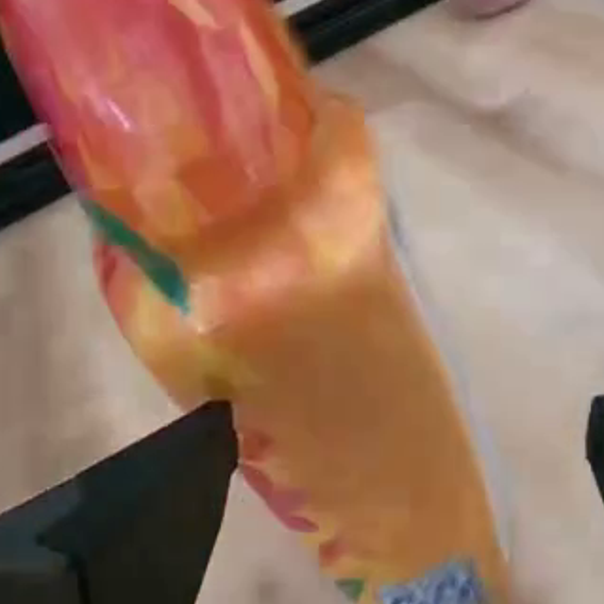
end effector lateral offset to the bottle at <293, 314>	2.1 centimetres to the left
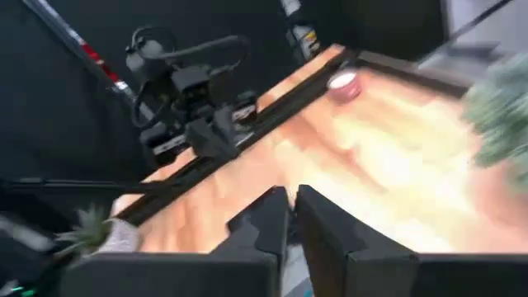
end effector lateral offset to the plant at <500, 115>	19.5 centimetres to the right
